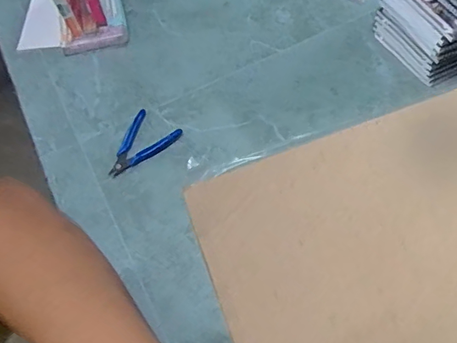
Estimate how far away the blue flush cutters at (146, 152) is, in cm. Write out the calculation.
Edge pixels: (145, 109), (109, 175)
Physical size ≈ 11.7 cm
Apparent size = √((145 − 109)² + (175 − 109)²) = 75 px
Focal length ≈ 430 px
Distance = focal length × physical size ÷ apparent size = 430 × 11.7 ÷ 75 = 67.1 cm
